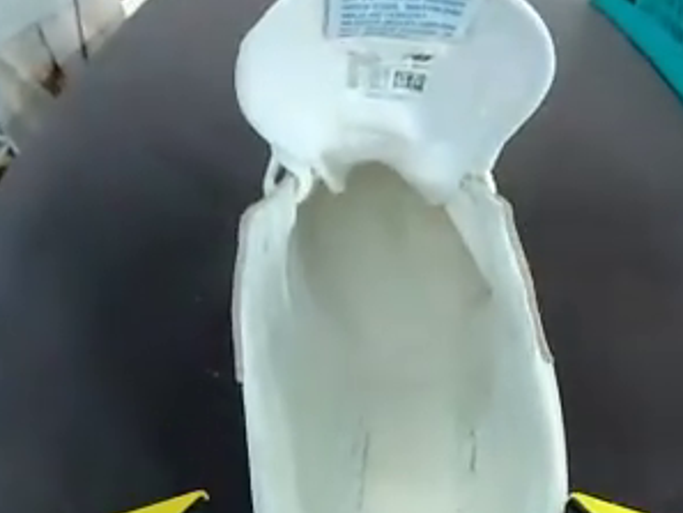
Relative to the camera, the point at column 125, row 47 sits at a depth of 52.5 cm.
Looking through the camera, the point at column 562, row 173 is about 29.9 cm away.
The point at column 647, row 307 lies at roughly 22.7 cm from the camera.
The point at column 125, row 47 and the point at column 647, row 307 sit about 60.6 cm from each other.
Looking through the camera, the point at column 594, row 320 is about 22.5 cm away.
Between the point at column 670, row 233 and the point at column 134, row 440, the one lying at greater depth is the point at column 670, row 233.
